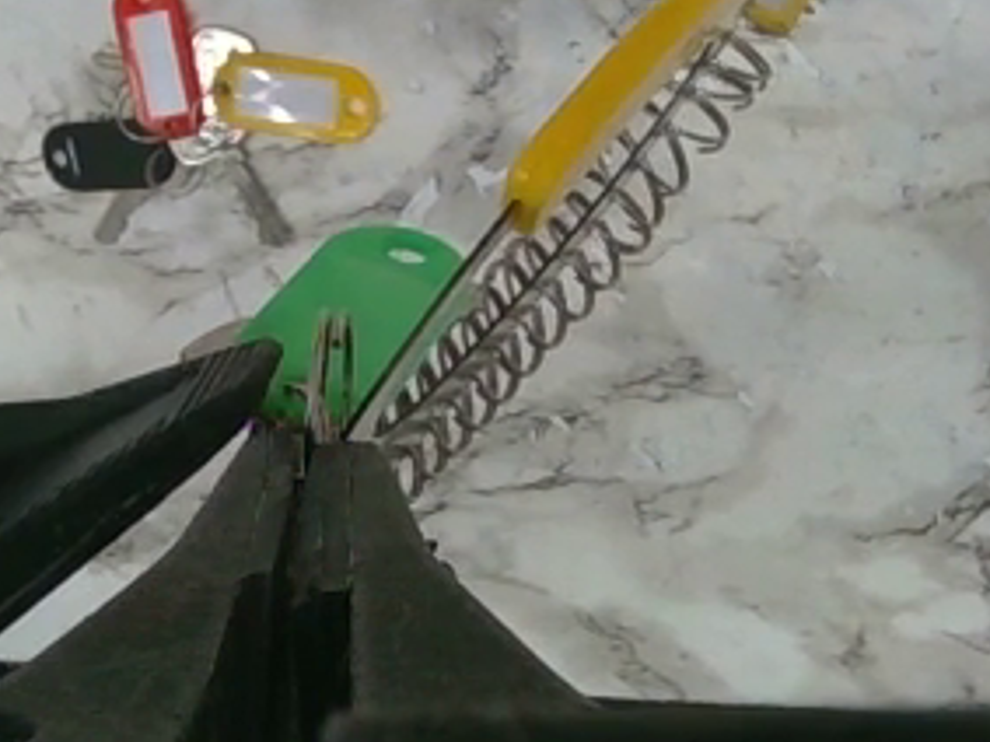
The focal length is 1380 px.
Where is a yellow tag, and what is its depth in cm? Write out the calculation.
Position in the image: (316, 99)
Edge pixels: (211, 84), (381, 110)
Size in the image = sqrt((381 - 211)^2 + (110 - 84)^2) = 172 px
Physical size ≈ 5.0 cm
Depth = focal length * physical size / size in the image = 1380 * 5.0 / 172 = 40.1 cm
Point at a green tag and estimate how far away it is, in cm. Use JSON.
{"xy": [379, 274], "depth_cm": 18.2}
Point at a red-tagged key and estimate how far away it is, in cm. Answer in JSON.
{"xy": [152, 19], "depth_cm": 39.7}
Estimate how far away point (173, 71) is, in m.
0.399
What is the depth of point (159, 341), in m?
0.449
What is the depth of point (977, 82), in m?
0.325
